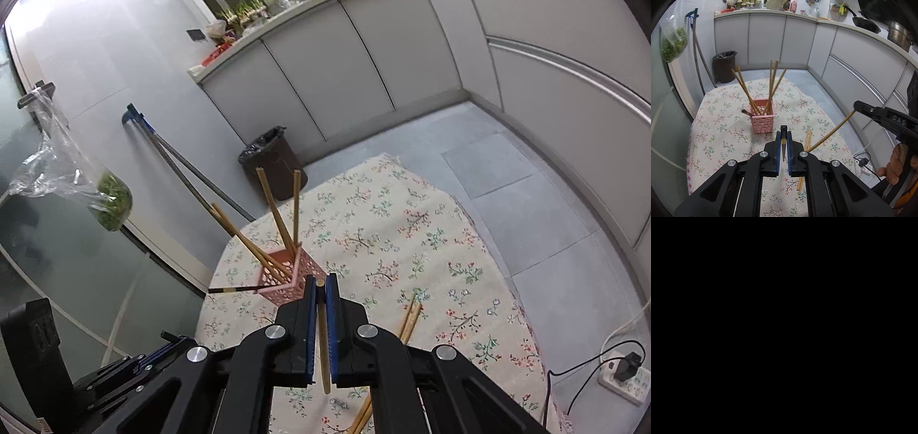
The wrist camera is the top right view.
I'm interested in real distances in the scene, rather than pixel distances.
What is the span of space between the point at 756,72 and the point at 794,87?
810mm

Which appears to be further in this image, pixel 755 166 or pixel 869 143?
pixel 869 143

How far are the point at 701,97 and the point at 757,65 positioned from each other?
80.3 cm

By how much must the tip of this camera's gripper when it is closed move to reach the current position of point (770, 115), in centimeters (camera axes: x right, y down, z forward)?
(-4.0, -1.5, 16.3)

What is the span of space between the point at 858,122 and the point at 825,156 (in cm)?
60.1

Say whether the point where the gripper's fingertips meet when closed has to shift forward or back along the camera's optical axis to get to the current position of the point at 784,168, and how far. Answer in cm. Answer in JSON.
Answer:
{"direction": "forward", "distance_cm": 14.8}

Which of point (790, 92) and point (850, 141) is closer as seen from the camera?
point (790, 92)

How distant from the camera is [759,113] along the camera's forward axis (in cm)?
34.1

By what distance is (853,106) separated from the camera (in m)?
0.15

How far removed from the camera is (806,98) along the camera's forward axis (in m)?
0.52

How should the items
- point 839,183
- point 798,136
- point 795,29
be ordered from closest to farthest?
point 839,183 → point 798,136 → point 795,29

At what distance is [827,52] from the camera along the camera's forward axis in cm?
92.7

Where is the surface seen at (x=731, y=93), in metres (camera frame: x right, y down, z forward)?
(-0.268, -0.080, 0.466)

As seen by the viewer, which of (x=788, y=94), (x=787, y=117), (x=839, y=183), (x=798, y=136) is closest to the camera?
(x=839, y=183)

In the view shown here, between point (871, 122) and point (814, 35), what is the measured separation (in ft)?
3.90

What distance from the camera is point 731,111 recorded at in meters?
0.40

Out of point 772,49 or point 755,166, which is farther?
point 772,49

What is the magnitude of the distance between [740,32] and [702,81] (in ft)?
2.13

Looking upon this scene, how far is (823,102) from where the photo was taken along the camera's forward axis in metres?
0.96

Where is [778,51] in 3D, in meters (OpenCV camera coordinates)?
(-0.075, -0.717, 1.126)

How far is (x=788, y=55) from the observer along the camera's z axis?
1200 mm

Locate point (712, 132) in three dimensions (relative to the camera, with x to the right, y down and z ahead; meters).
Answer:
(-0.278, 0.090, 0.318)

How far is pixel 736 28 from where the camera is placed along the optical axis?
766mm

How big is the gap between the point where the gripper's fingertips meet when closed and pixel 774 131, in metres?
0.25

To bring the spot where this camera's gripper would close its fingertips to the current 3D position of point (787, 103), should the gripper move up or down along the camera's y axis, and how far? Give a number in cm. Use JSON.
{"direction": "up", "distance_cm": 5.9}

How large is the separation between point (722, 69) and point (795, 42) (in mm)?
906

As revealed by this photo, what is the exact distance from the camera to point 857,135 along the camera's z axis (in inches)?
28.27
